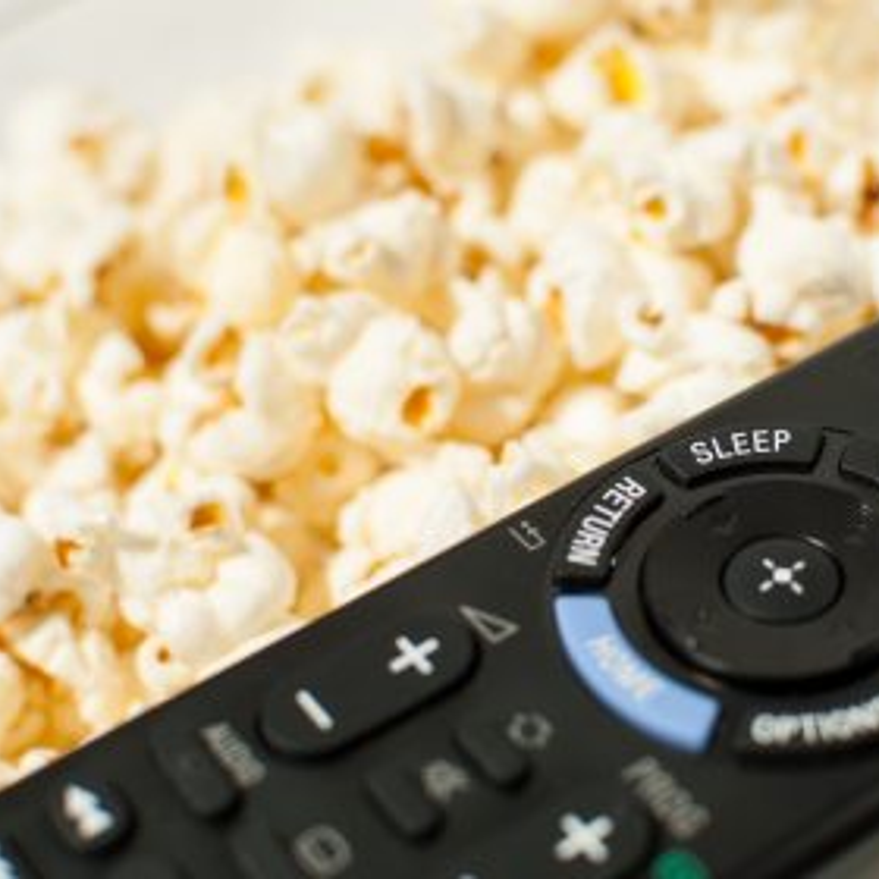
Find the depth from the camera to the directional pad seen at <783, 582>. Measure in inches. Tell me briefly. Its depth is about 9.5 inches.
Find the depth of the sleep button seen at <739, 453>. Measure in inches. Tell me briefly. Its depth is about 10.0 inches.
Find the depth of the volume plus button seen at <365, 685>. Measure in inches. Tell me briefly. Its depth is about 9.3 inches.
